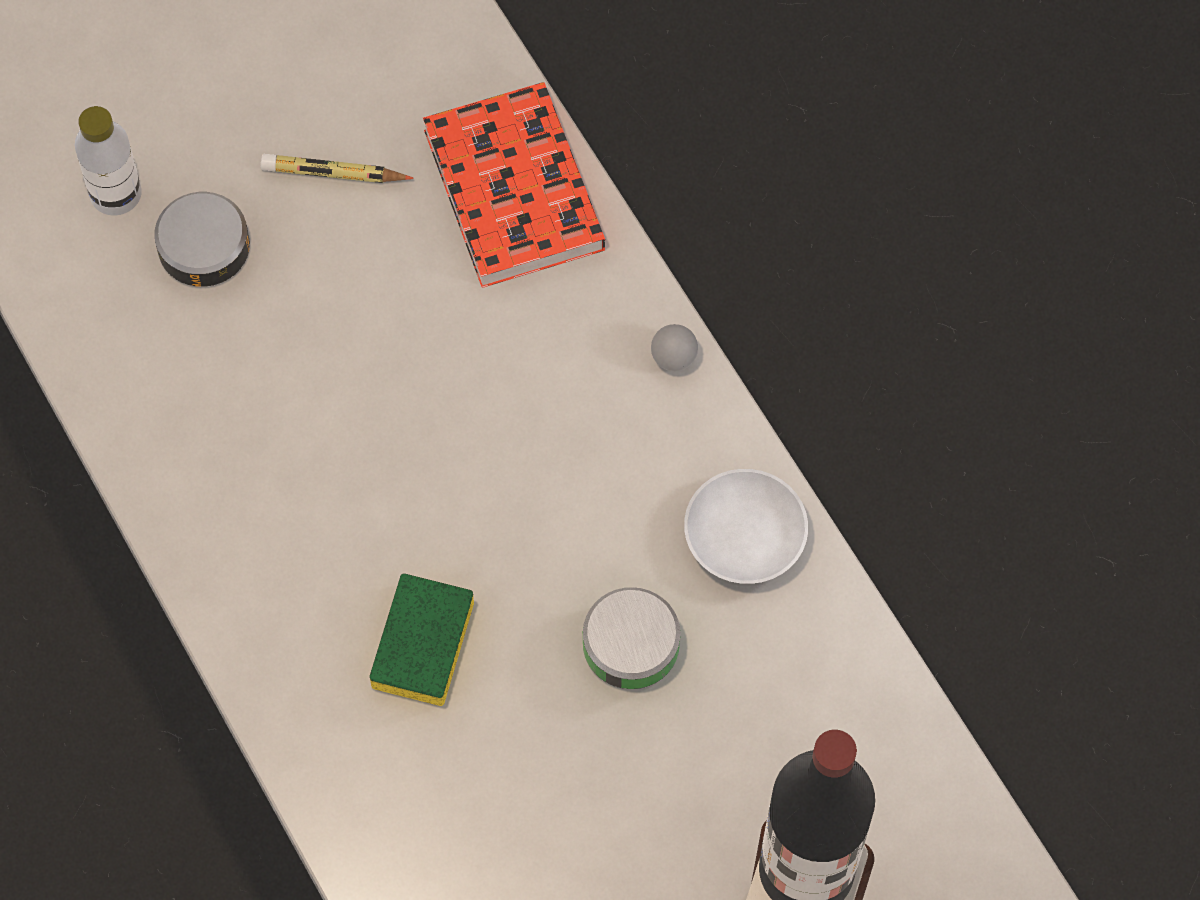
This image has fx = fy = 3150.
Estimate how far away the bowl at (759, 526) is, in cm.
279.1
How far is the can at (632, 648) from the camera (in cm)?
277.6
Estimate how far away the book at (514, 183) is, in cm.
295.6
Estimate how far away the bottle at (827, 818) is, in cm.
230.8
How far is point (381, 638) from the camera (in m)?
2.736
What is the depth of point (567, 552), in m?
2.799
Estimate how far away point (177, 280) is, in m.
2.899
